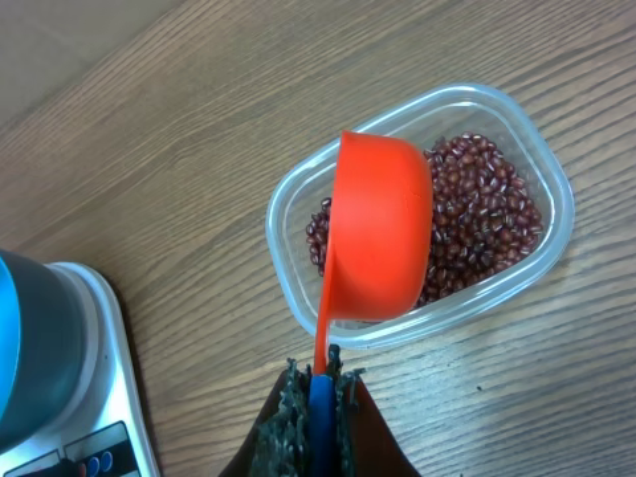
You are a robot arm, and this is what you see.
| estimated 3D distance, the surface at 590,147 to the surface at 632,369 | 5 in |
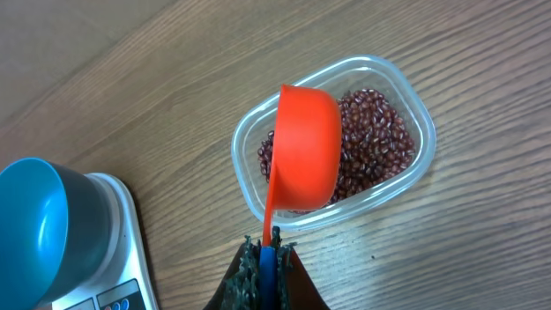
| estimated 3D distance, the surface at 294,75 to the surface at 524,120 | 9 in |
